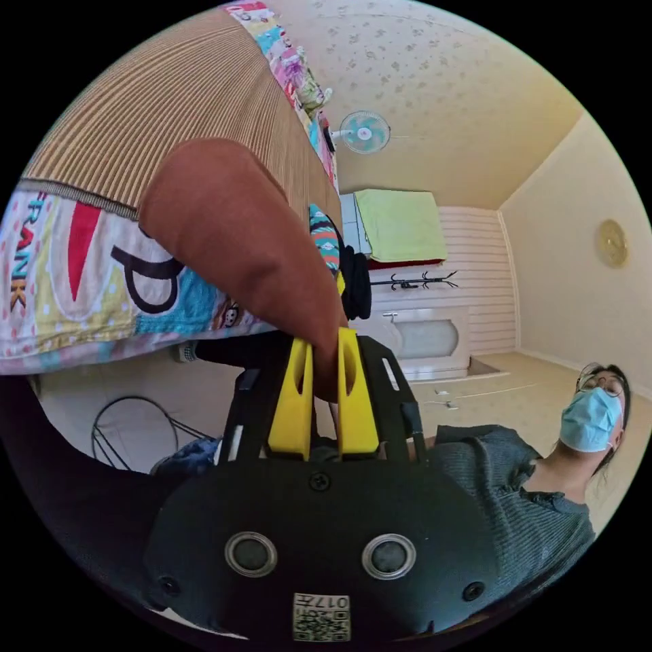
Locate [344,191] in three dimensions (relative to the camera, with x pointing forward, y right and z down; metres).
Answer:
(2.208, 0.228, -1.925)

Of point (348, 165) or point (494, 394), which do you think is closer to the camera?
point (494, 394)

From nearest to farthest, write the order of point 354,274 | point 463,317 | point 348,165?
point 354,274, point 348,165, point 463,317

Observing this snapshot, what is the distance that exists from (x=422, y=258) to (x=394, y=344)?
126.0cm

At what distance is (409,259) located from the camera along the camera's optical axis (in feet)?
7.31

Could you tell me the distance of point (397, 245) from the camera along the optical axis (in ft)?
7.22

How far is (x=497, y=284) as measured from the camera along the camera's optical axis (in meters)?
2.21

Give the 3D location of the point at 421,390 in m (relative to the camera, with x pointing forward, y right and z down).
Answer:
(1.599, 0.860, 0.528)

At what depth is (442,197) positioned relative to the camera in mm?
2120

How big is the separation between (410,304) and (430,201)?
59.97 inches

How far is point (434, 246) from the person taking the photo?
215.8 centimetres

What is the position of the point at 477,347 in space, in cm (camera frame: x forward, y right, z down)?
(239.7, 227.1, 22.3)

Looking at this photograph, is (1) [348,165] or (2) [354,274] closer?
(2) [354,274]

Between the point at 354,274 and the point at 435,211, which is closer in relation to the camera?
the point at 354,274

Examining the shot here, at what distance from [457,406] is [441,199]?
9.280ft

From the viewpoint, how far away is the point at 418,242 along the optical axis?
2177 millimetres

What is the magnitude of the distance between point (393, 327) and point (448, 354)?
95.3 cm

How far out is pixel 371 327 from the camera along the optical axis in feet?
9.03

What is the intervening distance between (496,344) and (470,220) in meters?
1.98

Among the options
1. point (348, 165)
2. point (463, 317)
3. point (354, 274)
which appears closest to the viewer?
point (354, 274)

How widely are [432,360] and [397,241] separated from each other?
175.9 cm

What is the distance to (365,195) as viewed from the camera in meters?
2.13

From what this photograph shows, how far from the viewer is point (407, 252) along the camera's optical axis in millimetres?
2208
